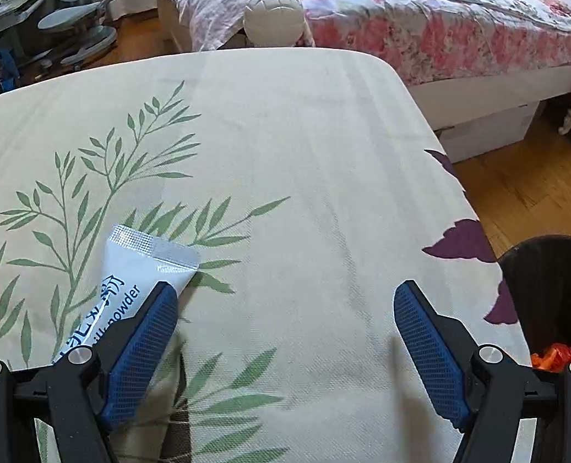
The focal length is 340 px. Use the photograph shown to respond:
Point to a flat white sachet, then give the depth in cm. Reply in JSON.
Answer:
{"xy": [132, 290], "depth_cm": 11.7}

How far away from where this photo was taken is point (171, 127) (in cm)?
20.6

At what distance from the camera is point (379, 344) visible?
12.6cm

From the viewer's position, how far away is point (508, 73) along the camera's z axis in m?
0.790

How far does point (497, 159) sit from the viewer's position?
114.5 cm

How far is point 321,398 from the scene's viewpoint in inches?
4.46

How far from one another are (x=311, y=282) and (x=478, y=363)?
0.082 metres

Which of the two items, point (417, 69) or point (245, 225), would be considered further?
point (417, 69)

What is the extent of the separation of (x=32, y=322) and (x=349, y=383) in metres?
0.141

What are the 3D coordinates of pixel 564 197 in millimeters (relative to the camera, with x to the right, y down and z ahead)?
(1123, -104, 1026)

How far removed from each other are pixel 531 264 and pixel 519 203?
1003 mm

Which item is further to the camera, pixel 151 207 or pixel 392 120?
pixel 392 120

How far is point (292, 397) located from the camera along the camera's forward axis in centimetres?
11.3

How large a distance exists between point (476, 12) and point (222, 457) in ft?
2.961

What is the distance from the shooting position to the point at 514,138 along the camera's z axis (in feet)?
3.874

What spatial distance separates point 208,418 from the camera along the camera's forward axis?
10.7 centimetres

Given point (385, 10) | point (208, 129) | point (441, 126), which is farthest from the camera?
point (441, 126)

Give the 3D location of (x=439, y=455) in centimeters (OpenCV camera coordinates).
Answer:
(5.7, 8.6, 9.8)
